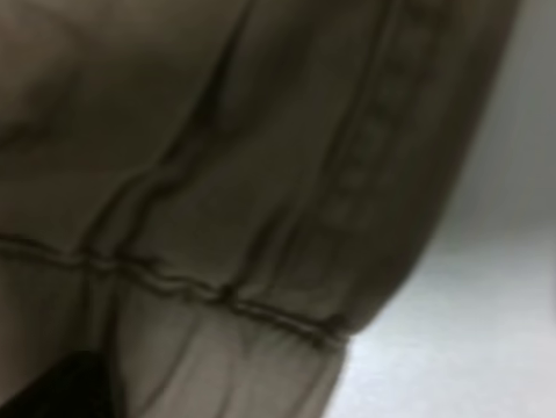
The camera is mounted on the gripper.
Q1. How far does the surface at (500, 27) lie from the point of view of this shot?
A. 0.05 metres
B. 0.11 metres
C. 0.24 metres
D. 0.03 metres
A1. B

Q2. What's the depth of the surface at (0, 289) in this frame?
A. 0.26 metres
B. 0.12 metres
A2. B

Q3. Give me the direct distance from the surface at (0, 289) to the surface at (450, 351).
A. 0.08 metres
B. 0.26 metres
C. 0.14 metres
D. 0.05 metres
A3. A

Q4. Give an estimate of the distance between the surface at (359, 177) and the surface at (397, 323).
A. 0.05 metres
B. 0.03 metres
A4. B

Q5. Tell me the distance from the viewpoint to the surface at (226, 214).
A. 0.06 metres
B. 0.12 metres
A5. B

